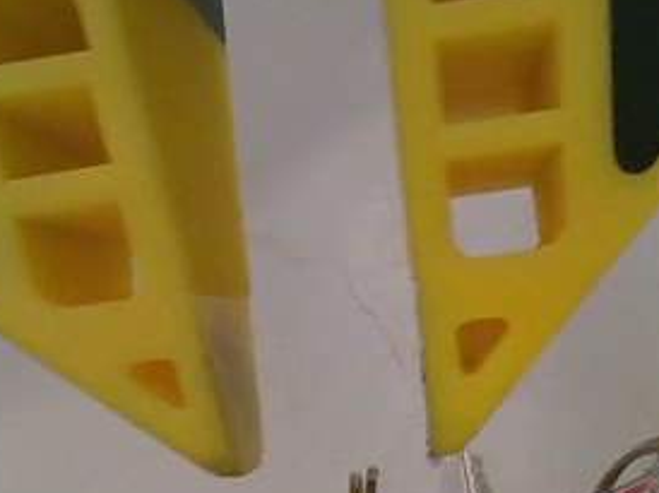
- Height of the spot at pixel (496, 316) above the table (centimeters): 20.3
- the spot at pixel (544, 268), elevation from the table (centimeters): 20.5
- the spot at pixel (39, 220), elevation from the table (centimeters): 22.1
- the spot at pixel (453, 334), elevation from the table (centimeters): 20.3
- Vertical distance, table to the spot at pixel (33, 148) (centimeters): 22.2
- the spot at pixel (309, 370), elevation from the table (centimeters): 0.0
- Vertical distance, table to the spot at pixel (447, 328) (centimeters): 20.4
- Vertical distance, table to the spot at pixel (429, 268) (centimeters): 20.8
